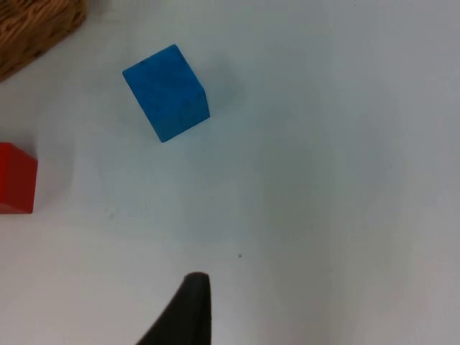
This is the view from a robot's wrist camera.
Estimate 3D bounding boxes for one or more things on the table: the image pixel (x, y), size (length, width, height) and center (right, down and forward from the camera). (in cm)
- blue cube: [170, 95]; [5.3, 4.9, 4.9]; [-5.1, -6.3, 37.5] cm

